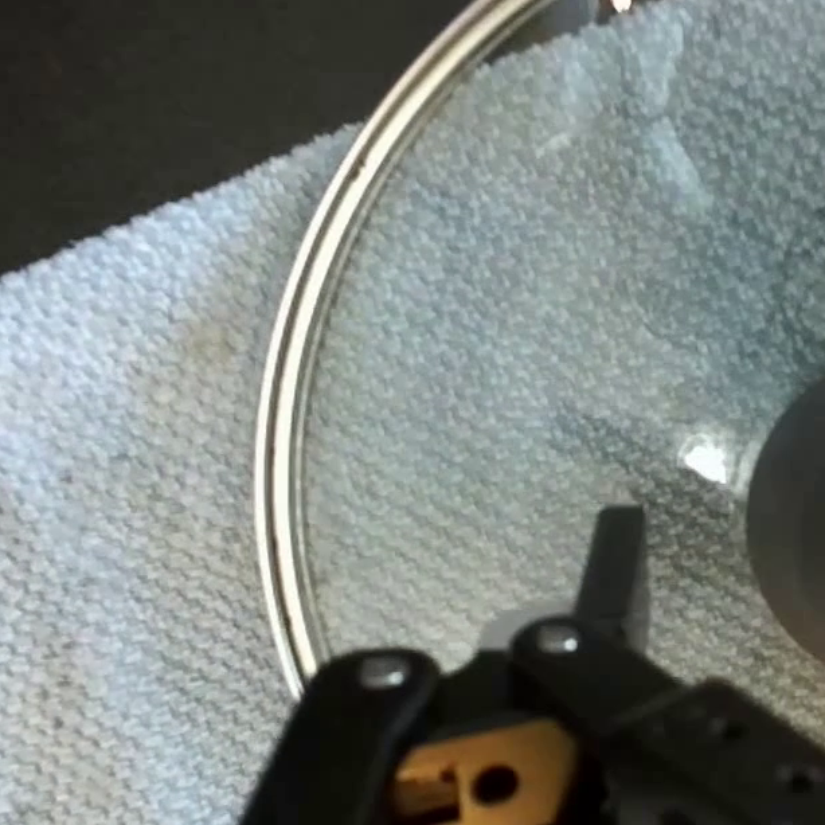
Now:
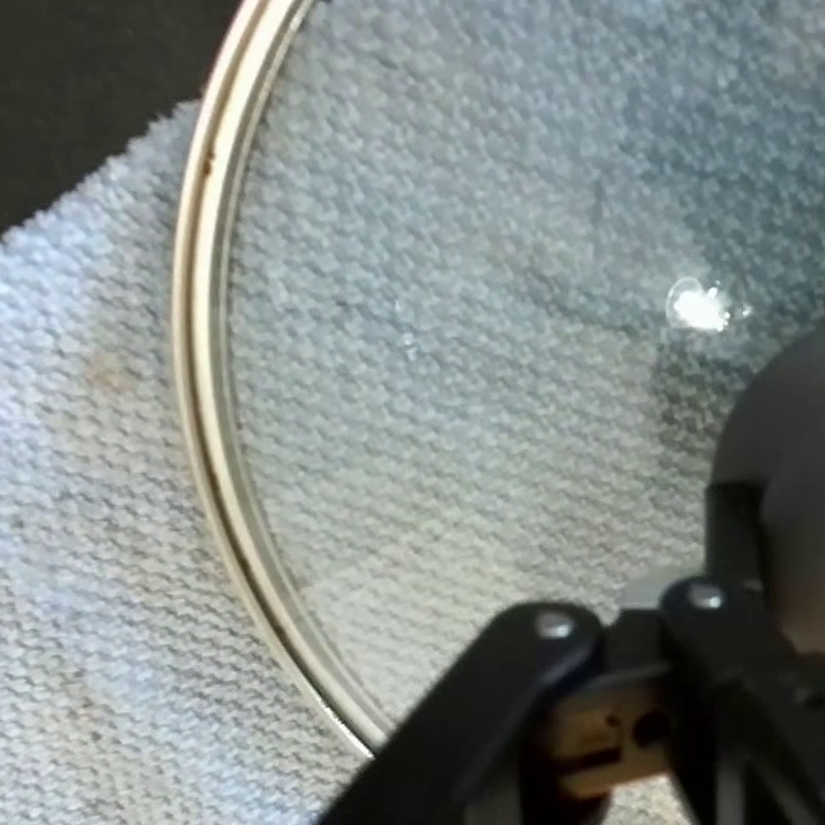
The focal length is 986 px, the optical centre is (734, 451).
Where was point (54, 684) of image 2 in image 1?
[37, 656]
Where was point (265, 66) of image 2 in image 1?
[427, 102]
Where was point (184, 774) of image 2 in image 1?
[137, 778]
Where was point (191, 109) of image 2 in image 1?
[354, 129]
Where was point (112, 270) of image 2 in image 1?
[243, 248]
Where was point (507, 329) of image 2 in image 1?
[577, 354]
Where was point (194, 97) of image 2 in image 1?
[358, 120]
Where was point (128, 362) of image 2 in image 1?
[228, 335]
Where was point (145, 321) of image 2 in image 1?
[255, 300]
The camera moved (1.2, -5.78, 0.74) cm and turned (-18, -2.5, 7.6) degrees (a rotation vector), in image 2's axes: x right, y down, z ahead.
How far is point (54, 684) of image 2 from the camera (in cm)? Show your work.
Same point in image 1: (37, 656)
Lens distortion: small
Corrected for the turn = (37, 656) rotated by (18, 2.5, -7.6) degrees = (129, 425)
Parallax in y = 425 - 684 = -259 px
Pixels from centre = 425 - 451 = -26 px
Depth = (focal length * move down - pixels from centre * move ahead) / parallax = (986 * (-5.78) - (-26) * 0.74) / (-259) = (-5699.08 - (-19.24)) / (-259) = -5679.84 / (-259) = 21.9 cm
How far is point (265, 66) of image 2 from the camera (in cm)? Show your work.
Same point in image 1: (427, 102)
Lens distortion: small
Corrected for the turn = (427, 102) rotated by (18, 2.5, -7.6) degrees = (351, -242)
Parallax in y = -242 - 66 = -308 px
Pixels from centre = -242 - 451 = -693 px
Depth = (focal length * move down - pixels from centre * move ahead) / parallax = (986 * (-5.78) - (-693) * 0.74) / (-308) = (-5699.08 - (-512.82)) / (-308) = -5186.26 / (-308) = 16.8 cm
